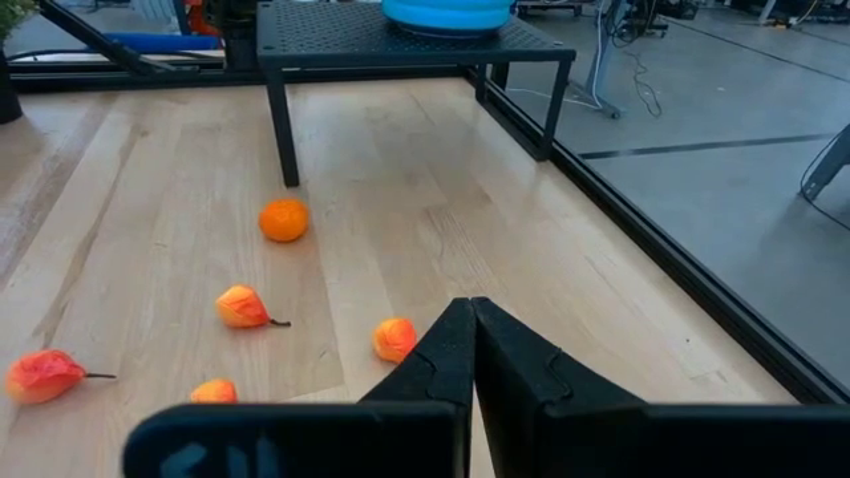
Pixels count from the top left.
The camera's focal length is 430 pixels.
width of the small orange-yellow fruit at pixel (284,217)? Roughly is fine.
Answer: 4 centimetres
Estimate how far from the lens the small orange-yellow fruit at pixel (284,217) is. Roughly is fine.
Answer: 38 centimetres
